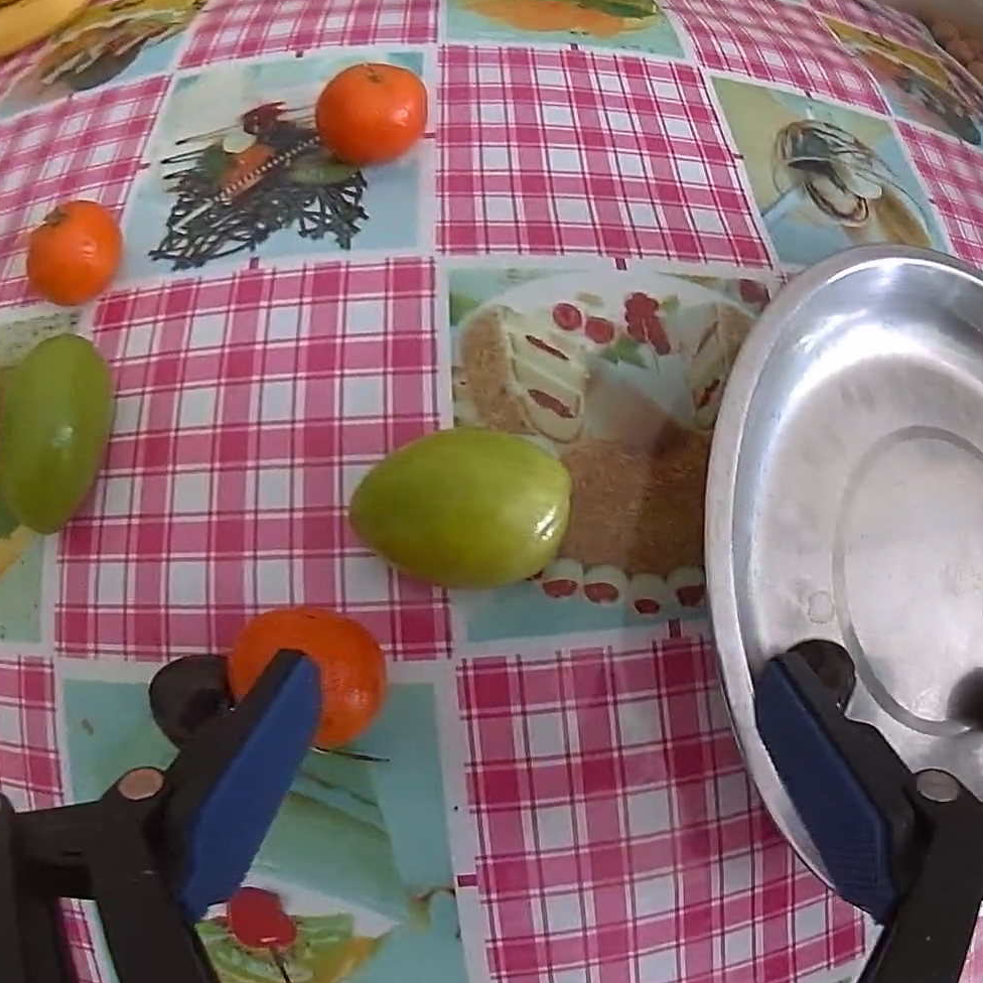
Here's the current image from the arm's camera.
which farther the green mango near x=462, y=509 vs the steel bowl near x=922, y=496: The steel bowl
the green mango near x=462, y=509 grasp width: 5.0 cm
